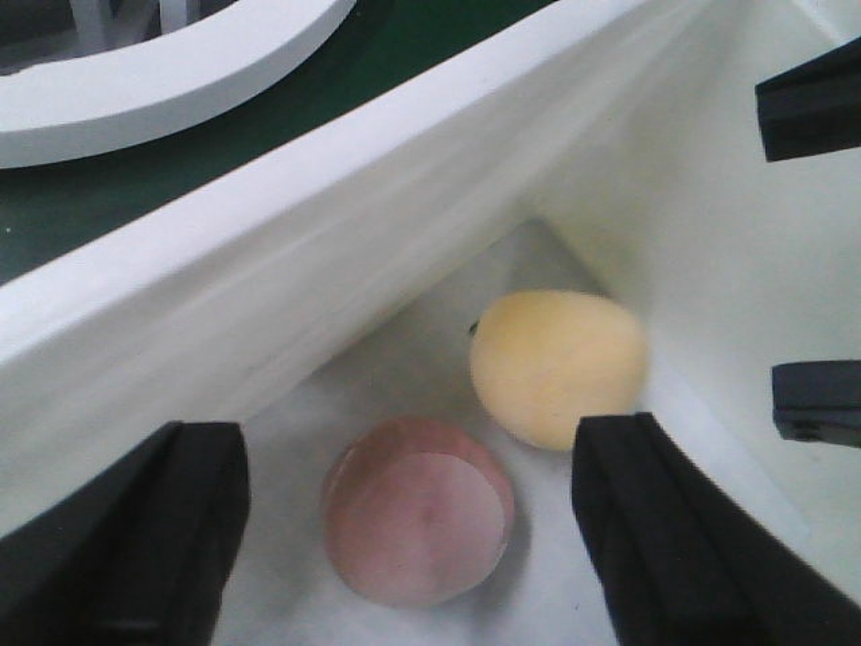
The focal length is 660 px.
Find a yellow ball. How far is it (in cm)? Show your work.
Location: (557, 357)
Edges: (471, 355), (642, 383)
Span in the image = √((642 - 471)² + (383 - 355)²) = 173 px
True span ≈ 8.0 cm
Distance from the camera = focal length · true span / span in the image = 660 · 8.0 / 173 = 30.5 cm
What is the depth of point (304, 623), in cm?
29.3
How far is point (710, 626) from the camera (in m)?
0.07
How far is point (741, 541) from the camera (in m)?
0.08
